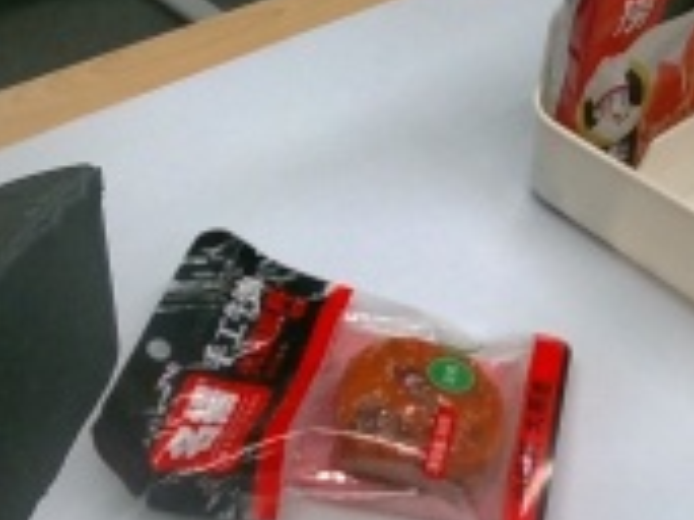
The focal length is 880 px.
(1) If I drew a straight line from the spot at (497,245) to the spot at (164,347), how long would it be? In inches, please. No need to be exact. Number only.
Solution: 6
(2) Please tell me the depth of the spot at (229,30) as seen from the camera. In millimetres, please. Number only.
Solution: 553
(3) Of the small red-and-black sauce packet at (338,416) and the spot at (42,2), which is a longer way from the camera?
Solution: spot at (42,2)
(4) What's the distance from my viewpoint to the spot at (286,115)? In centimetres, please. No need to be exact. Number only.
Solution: 46
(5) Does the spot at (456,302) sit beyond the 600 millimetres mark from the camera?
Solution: nope
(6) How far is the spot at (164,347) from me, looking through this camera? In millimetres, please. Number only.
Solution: 323
